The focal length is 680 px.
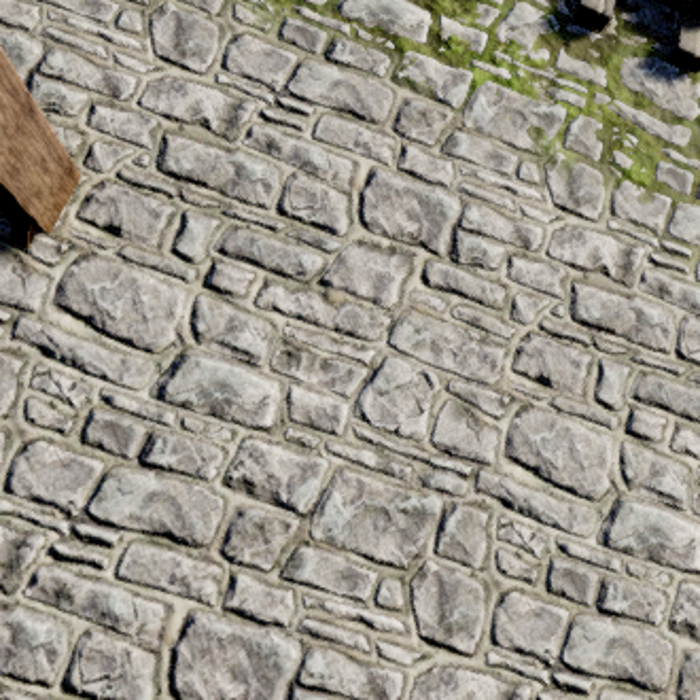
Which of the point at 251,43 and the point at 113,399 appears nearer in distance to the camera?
the point at 113,399

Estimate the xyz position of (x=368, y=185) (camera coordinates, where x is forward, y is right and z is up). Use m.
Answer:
(5.51, 0.17, 1.36)

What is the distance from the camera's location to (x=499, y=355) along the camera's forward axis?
5340 millimetres

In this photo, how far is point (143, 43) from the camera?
555 centimetres

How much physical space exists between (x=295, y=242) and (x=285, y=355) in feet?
2.95

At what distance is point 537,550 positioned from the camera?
507 centimetres

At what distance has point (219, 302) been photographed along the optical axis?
5198mm

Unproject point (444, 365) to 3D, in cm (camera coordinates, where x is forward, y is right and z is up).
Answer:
(528, 76, -11)

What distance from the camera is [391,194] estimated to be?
18.1ft

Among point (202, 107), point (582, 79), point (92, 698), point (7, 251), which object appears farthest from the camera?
point (582, 79)

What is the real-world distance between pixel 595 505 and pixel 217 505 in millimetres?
2836

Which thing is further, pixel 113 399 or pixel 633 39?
pixel 633 39

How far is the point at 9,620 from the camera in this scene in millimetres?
4661

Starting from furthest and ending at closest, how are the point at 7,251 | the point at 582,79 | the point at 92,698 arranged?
the point at 582,79, the point at 7,251, the point at 92,698

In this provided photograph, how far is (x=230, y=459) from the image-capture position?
498cm

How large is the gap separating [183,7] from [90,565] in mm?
4382

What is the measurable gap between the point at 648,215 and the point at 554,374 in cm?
173

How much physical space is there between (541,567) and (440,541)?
0.80 m

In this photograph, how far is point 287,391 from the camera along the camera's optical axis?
5.12 m

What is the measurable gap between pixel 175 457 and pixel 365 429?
1368mm

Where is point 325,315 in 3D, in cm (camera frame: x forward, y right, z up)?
(526, -17, 28)

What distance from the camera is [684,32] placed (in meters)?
6.00
